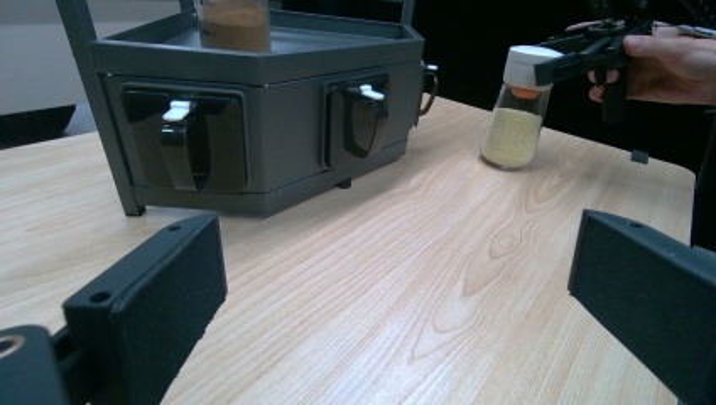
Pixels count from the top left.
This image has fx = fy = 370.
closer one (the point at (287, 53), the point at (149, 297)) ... the point at (149, 297)
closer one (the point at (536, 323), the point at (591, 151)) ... the point at (536, 323)
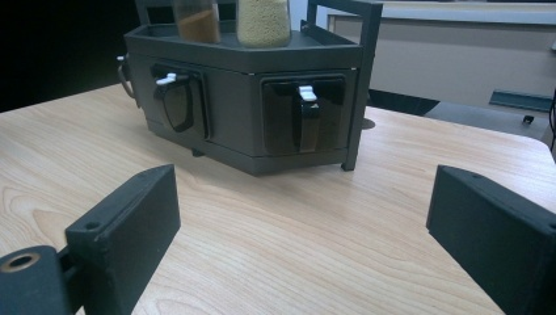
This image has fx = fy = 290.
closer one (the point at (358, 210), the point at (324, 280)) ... the point at (324, 280)
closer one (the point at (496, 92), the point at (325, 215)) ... the point at (325, 215)
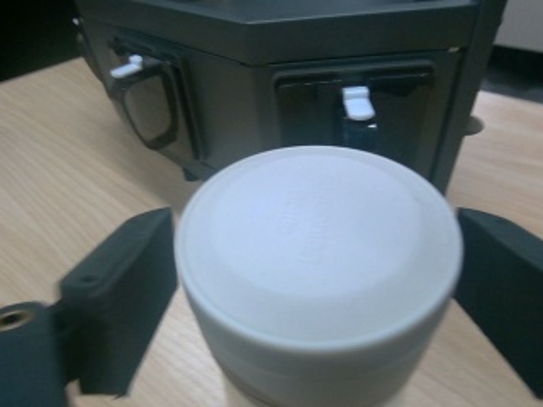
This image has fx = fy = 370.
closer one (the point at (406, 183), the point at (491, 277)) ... the point at (491, 277)
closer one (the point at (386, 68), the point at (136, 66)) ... the point at (386, 68)
